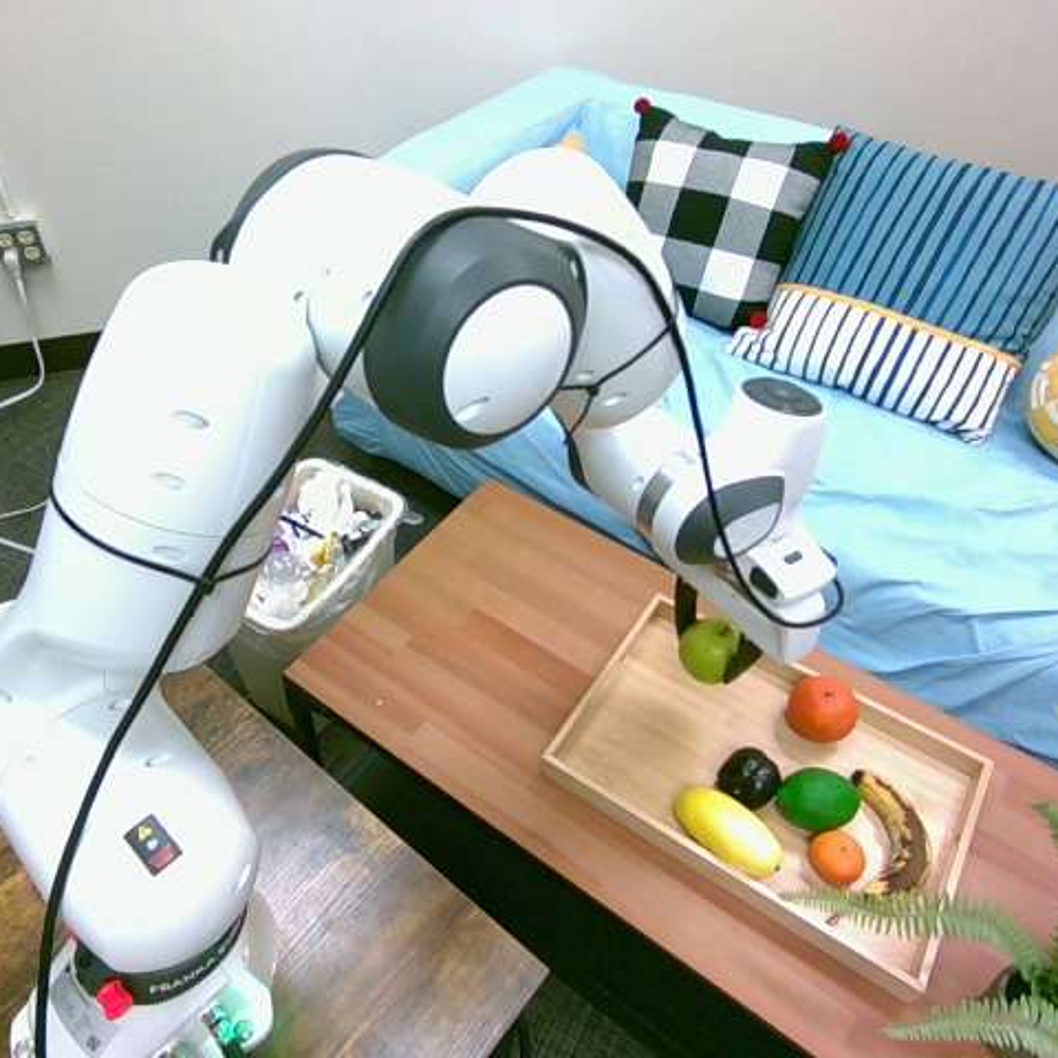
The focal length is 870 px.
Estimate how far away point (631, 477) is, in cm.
72.7
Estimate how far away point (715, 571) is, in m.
0.86
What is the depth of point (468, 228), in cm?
37.0
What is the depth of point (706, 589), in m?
0.88
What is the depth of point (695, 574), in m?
0.89
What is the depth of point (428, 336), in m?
0.36
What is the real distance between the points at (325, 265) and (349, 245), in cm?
1.6
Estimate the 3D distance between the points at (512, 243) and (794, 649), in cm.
57.2
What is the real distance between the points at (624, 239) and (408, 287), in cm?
16.4
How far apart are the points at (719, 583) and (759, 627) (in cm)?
5.8
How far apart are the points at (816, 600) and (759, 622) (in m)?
0.06
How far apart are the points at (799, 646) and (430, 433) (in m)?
0.55
